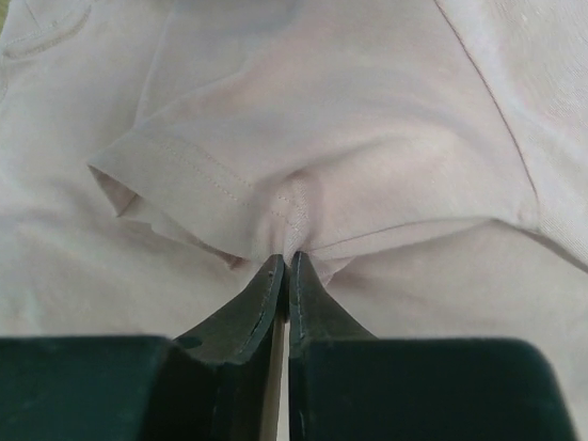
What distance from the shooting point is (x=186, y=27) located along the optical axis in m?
0.207

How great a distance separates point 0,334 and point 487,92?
27.7 centimetres

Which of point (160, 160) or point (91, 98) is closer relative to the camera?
point (160, 160)

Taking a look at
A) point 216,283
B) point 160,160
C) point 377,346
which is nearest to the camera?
point 377,346

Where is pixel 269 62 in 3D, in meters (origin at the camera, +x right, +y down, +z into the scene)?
(-0.011, -0.073, 0.193)

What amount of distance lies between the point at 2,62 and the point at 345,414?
0.271 m

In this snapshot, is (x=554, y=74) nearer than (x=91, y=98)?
Yes

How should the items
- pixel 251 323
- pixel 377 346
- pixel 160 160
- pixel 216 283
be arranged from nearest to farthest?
pixel 377 346, pixel 251 323, pixel 160 160, pixel 216 283

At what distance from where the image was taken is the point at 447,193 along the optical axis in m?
0.176

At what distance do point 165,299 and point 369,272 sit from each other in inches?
4.03

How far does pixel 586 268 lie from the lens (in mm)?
179

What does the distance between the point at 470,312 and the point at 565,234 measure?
0.053m

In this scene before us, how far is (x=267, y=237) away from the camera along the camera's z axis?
179 mm

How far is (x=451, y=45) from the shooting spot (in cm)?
18.5

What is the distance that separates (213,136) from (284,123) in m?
0.031

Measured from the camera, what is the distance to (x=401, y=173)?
17.7 centimetres

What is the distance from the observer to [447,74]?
0.608 feet

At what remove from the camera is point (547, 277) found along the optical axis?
0.597 feet

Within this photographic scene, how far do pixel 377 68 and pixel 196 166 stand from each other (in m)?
0.092

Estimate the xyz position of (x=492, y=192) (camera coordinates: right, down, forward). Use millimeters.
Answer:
(85, -12, 177)

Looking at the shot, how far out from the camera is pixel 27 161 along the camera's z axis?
0.739ft

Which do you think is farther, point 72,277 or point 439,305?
point 72,277

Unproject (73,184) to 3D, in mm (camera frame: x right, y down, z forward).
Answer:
(-115, -19, 221)
